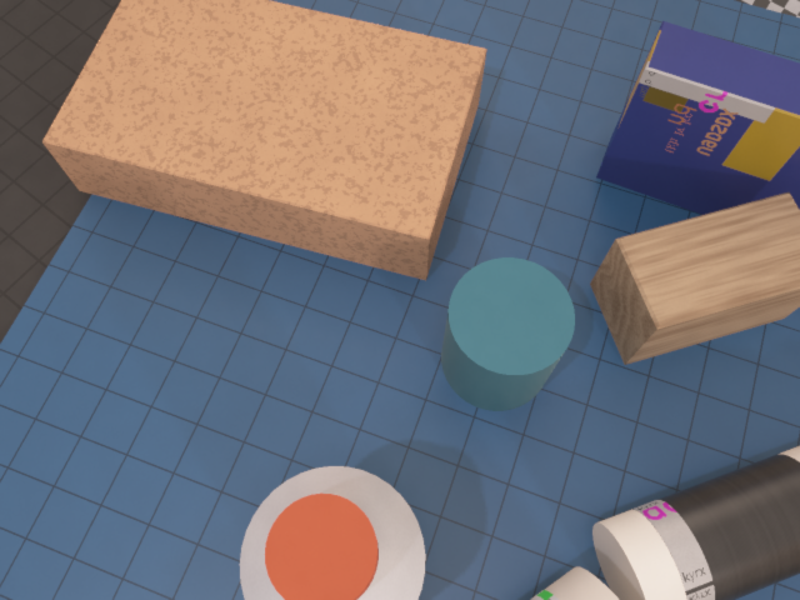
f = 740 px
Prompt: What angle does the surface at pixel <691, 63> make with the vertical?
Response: 90 deg

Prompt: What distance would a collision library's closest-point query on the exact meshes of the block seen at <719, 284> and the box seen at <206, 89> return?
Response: 3.0in

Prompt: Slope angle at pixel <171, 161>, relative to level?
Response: 0 deg

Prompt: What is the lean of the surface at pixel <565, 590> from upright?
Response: 24 deg

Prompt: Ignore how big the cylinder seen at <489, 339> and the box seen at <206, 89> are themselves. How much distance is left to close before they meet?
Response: 1.0in

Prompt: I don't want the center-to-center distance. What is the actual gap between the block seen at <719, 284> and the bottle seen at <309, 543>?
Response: 4.9in

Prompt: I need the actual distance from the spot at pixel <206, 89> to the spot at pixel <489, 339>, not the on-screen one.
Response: 7.1in

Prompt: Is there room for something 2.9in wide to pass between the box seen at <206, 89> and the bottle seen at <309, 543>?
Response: yes

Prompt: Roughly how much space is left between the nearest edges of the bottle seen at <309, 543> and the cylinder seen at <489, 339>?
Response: 2.3in

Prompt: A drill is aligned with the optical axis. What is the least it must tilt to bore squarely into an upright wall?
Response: 67 deg

